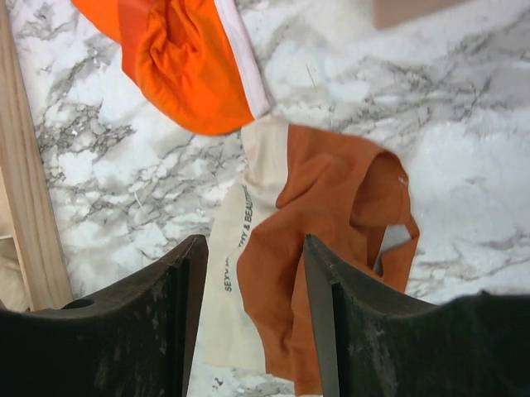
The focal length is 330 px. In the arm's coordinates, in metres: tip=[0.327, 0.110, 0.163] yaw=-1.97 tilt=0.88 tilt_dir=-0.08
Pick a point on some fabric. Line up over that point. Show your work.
Fabric: at (332, 186)
Going straight down, the gripper lands at: (312, 218)
Offset right in the image ≈ 0.015 m
Offset up in the image ≈ 0.025 m
Image right, in the arm's axes = (cos(yaw), sin(yaw)) = (cos(-1.97), sin(-1.97)) = (-0.389, -0.921)
Image up, in the arm's axes = (-sin(yaw), cos(yaw)) = (0.921, -0.389)
Move = offset right · image right + offset up · image up = 0.015 · (-0.389, -0.921) + 0.025 · (0.921, -0.389) = (0.017, -0.024) m
Goal = tip + move = (0.327, 0.110) + (0.017, -0.024) = (0.344, 0.086) m
Distance to move = √(0.017² + (-0.024)²) = 0.029 m
Lined up before the move (within 0.02 m)? 0.029 ≥ 0.02, so no
